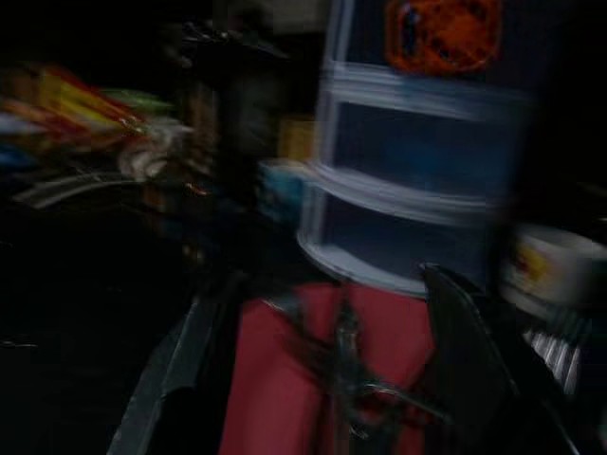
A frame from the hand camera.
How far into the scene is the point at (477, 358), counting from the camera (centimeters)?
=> 8 cm
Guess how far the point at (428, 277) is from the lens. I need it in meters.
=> 0.11 m
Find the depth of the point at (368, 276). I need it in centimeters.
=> 44 cm
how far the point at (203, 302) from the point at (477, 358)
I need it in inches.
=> 2 in
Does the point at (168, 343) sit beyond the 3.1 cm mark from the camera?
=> Yep
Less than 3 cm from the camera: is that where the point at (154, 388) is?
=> Nope
